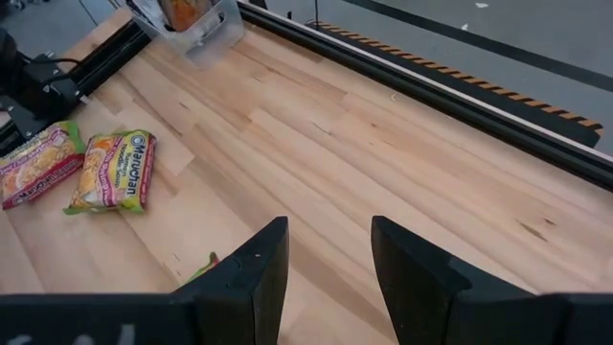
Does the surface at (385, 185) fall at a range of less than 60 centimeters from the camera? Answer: Yes.
